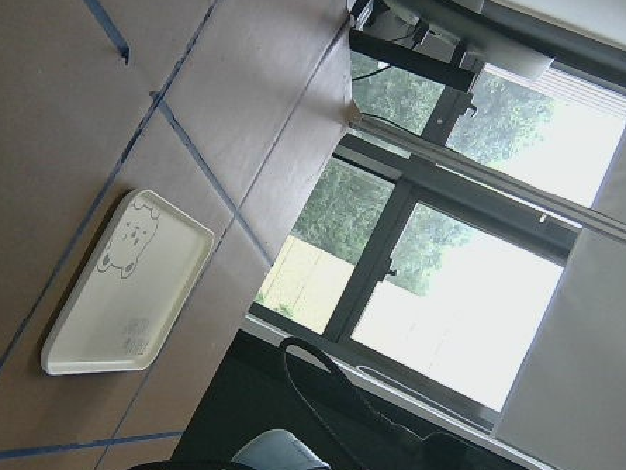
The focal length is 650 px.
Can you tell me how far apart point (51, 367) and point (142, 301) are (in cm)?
18.4

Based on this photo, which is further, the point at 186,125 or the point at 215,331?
the point at 215,331

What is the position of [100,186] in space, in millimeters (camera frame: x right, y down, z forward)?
(-207, -47, 637)

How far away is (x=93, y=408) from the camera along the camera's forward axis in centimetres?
85.5

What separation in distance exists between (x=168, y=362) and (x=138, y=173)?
1.496ft

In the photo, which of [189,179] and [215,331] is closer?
[189,179]

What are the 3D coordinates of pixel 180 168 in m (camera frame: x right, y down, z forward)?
(-0.158, -0.080, 0.783)

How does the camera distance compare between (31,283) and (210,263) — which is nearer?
(31,283)

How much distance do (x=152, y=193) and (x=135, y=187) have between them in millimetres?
20

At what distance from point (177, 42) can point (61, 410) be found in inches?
17.53

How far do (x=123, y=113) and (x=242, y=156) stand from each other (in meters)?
0.353

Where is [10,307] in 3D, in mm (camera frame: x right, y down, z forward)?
(-271, 65, 584)

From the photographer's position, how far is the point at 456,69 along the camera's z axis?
1243mm

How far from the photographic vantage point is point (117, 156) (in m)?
0.640

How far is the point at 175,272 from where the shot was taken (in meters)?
0.915

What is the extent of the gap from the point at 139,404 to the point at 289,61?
576 millimetres

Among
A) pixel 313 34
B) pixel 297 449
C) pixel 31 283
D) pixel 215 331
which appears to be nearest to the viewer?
pixel 297 449

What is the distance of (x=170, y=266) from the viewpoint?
888 mm

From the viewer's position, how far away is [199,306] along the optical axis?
1.078 m

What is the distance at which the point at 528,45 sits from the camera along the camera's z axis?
38.98 inches

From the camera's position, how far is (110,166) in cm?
63.7

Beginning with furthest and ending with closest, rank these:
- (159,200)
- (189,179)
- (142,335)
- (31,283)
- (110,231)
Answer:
(142,335), (189,179), (159,200), (110,231), (31,283)

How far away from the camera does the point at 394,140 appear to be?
1.448m
